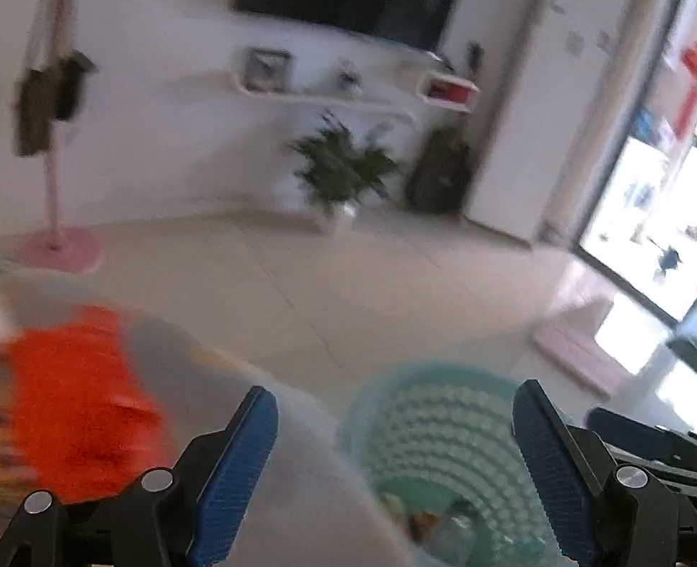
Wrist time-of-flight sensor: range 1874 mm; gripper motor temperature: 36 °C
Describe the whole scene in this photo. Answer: This is a slightly blurry view of a bright living room, with a leafy potted plant by the far wall beneath a white shelf and a dark screen. In the foreground are a pale green basket with holes and a light surface with something bright orange-red on it. Sunlight comes in through a glass doorway on the right, and black and blue gripper fingers show at the bottom.
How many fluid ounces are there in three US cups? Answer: There are 24 US fluid ounces in three US cups.
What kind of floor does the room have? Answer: The room has a shiny, light-coloured tiled floor.
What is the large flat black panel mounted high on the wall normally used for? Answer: Watching shows and videos
distance camera point <299, 319> Answer: I'd say 147 cm.
Range to the point near <76, 402>? Answer: About 16 cm.
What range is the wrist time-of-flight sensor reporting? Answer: The wrist time-of-flight sensor is reporting a range of 1874 mm.
